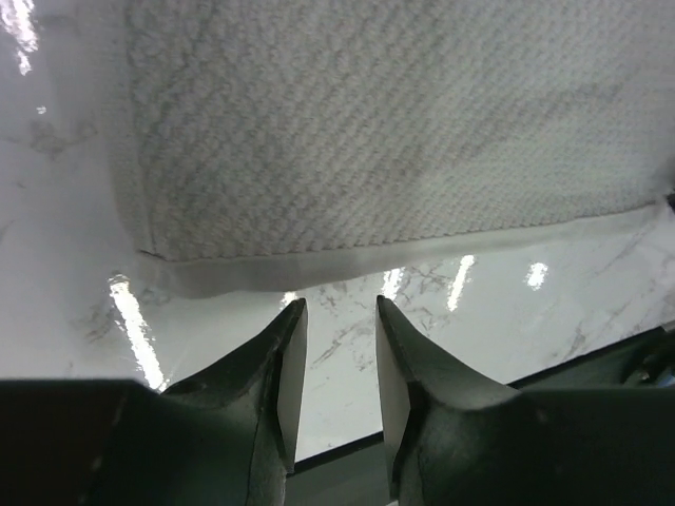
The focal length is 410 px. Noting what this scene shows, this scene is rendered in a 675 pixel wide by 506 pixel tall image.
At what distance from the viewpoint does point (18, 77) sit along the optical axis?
8.4cm

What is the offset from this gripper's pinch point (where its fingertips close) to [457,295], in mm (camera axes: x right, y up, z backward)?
(57, -1, -51)

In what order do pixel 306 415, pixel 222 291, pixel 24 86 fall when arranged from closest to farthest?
pixel 24 86 < pixel 222 291 < pixel 306 415

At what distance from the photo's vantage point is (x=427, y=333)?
8.29 inches

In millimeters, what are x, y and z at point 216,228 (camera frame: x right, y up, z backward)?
(-38, 8, -124)

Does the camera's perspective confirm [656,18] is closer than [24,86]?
No

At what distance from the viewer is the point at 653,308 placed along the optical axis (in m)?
0.33

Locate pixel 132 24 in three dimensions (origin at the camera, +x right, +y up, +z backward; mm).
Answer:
(-44, 48, -86)

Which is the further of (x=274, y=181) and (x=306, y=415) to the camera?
(x=306, y=415)

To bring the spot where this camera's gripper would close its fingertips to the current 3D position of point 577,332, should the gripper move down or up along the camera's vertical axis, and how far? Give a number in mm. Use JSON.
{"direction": "down", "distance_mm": 37}

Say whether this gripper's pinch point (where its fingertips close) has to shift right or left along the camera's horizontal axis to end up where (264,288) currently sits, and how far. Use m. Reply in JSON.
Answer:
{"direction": "left", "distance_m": 0.026}

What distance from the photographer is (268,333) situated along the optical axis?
106 mm

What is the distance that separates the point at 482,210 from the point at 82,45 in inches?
5.53

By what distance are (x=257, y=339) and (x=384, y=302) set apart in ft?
0.16

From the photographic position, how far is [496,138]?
14.6cm

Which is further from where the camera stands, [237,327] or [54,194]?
[237,327]

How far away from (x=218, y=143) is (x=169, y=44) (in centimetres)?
2.6

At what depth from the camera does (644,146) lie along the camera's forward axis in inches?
7.25

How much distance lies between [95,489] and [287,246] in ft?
0.36

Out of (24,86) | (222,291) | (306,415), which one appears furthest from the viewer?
(306,415)

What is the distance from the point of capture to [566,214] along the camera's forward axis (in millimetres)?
193

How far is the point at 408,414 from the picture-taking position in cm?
7.3

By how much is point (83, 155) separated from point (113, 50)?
0.03 metres

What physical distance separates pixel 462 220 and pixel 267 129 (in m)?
0.09

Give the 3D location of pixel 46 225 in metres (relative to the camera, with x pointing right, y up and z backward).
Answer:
(-0.075, 0.007, -0.104)

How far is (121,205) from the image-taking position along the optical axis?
0.11 m

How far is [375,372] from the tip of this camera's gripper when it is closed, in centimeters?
8.1
